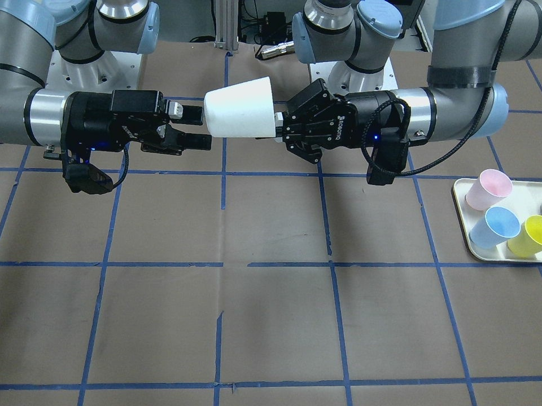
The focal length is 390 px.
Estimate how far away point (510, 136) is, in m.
1.08
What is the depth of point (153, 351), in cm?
75.8
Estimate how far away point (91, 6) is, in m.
0.88
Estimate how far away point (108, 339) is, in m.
0.77
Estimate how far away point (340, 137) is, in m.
0.55
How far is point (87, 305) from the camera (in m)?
0.79
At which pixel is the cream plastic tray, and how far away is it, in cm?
(467, 215), 93.8 cm
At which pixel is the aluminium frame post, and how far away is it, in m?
(226, 11), 1.092 m
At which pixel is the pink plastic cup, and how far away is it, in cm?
(492, 185), 93.5 cm
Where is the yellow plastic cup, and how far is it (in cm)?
(538, 232), 87.3 cm
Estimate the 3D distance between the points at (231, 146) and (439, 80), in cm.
58.0
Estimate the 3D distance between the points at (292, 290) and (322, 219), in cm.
18.5
